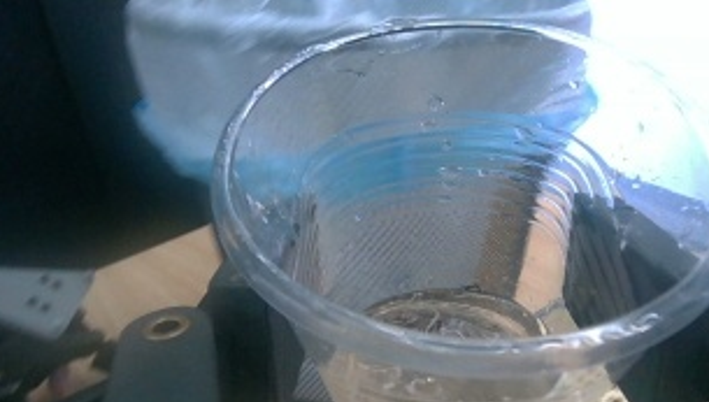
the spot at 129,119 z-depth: 119 cm
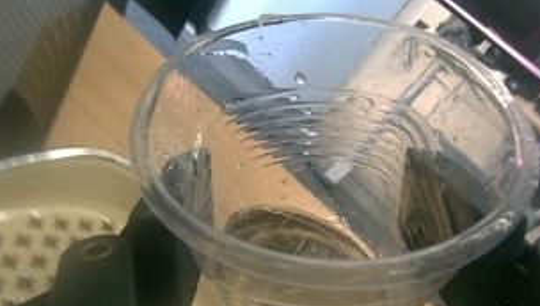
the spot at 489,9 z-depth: 154 cm
